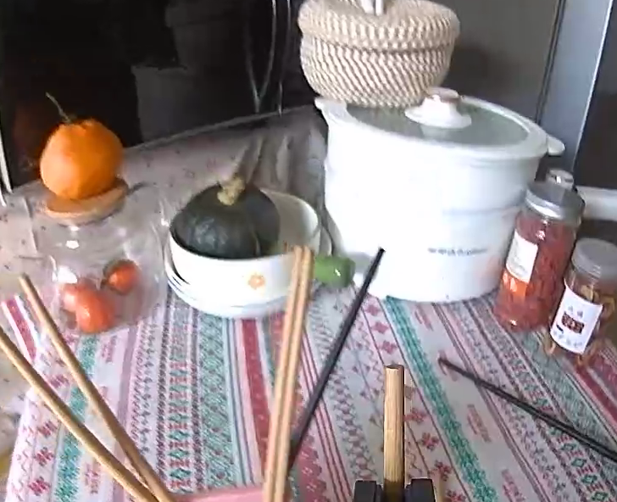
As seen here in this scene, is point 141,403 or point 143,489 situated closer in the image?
point 143,489

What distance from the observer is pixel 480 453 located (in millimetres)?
372

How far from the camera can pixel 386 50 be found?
0.49m

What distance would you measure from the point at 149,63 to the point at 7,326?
1.195 ft

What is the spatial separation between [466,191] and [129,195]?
12.91 inches

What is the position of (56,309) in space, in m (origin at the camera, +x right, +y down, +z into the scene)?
(-0.273, 0.049, 0.513)

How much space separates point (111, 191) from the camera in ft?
1.59

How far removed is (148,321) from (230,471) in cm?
20.8

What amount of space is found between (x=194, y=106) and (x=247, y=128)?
0.396 feet

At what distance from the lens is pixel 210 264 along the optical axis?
47.2 cm

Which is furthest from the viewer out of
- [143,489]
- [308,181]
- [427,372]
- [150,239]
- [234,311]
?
[308,181]

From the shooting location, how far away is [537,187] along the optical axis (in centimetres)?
46.2

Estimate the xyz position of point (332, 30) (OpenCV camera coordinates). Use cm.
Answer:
(1.6, -22.1, 48.6)

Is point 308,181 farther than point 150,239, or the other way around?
point 308,181

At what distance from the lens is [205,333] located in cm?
49.7

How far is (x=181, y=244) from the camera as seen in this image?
0.50 metres

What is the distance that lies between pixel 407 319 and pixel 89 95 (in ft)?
1.43

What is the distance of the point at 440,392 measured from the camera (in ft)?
1.42

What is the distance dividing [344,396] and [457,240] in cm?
18.5

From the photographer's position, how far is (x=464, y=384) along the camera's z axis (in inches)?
17.38

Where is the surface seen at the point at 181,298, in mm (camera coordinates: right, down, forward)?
(-137, 47, 548)

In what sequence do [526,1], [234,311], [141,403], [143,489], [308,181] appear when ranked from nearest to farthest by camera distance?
[143,489]
[141,403]
[234,311]
[526,1]
[308,181]

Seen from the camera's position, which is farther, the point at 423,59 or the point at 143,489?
the point at 423,59
